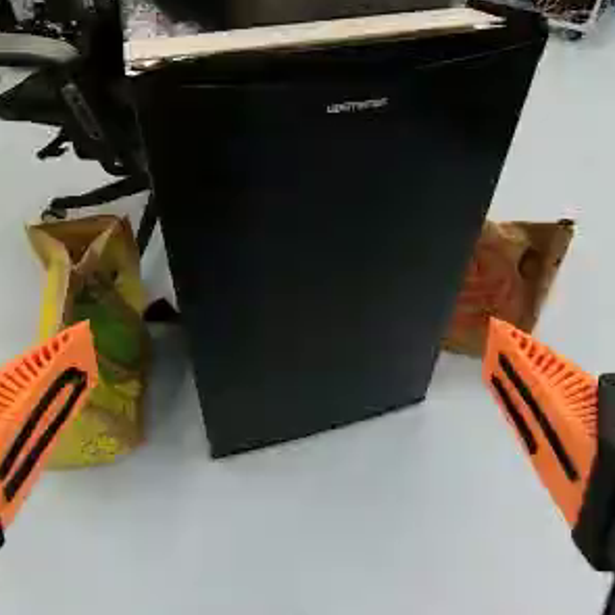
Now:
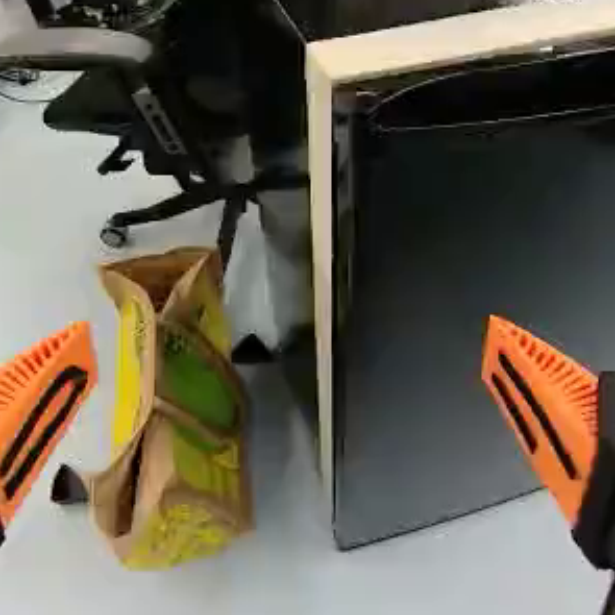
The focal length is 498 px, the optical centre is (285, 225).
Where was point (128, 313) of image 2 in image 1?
[52, 270]
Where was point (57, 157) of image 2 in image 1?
[9, 151]
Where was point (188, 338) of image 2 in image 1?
[103, 293]
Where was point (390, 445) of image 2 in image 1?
[227, 341]
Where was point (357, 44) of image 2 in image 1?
[155, 44]
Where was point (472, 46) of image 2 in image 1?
[215, 47]
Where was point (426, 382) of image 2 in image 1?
[237, 282]
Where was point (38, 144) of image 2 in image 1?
out of view
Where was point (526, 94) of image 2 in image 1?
[240, 74]
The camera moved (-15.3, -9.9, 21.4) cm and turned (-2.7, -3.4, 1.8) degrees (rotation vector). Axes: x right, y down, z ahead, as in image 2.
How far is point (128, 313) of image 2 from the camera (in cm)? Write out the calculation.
Match in image 1: (52, 270)
Lens distortion: small
With the camera's turn undone = (52, 270) rotated by (2.7, 3.4, -1.8) degrees = (89, 252)
Disparity in y = 252 - 313 = -61 px
Pixels from centre = 252 - 225 = 27 px
Depth = (focal length * move down - pixels from centre * move ahead) / disparity = (498 * (-9.9) - 27 * 21.4) / (-61) = (-4930.2 - 577.8) / (-61) = -5508 / (-61) = 90.3 cm
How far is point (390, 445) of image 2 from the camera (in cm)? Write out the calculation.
Match in image 1: (227, 341)
Lens distortion: small
With the camera's turn undone = (227, 341) rotated by (2.7, 3.4, -1.8) degrees = (260, 317)
Disparity in x = 260 - 390 = -130 px
Pixels from centre = 260 - 285 = -25 px
Depth = (focal length * move right - pixels from centre * move ahead) / disparity = (498 * (-15.3) - (-25) * 21.4) / (-130) = (-7619.4 - (-535)) / (-130) = -7084.4 / (-130) = 54.5 cm
